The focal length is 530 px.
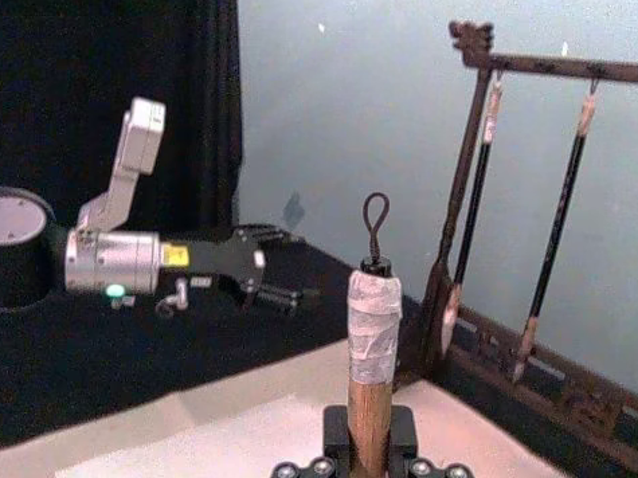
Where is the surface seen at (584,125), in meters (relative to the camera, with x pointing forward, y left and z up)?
(0.390, -0.200, 0.086)

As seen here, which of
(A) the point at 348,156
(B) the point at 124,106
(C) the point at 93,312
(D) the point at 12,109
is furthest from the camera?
(B) the point at 124,106

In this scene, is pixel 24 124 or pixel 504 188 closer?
pixel 504 188

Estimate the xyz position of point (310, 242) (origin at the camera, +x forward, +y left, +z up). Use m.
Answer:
(0.986, 0.014, -0.007)

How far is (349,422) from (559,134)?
53.2 centimetres

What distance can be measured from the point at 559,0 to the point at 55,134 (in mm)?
849

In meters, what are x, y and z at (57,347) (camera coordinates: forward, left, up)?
(0.601, 0.293, -0.122)

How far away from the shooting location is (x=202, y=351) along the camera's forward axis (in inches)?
24.15

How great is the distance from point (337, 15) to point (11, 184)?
2.110ft

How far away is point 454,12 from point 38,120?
732mm

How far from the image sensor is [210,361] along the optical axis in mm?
593

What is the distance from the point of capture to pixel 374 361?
13.6cm

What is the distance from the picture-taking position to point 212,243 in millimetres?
521

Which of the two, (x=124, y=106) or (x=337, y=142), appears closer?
(x=337, y=142)

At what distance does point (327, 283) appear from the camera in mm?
819

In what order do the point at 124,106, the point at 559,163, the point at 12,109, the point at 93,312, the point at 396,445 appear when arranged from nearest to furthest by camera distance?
the point at 396,445 < the point at 559,163 < the point at 93,312 < the point at 12,109 < the point at 124,106

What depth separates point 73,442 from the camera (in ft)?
1.503

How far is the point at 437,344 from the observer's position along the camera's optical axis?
0.532 metres

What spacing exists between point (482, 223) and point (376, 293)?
0.583 m

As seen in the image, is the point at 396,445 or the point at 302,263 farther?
the point at 302,263

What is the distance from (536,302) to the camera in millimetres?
435

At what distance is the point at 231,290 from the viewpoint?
1.636ft

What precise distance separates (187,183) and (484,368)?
32.24 inches
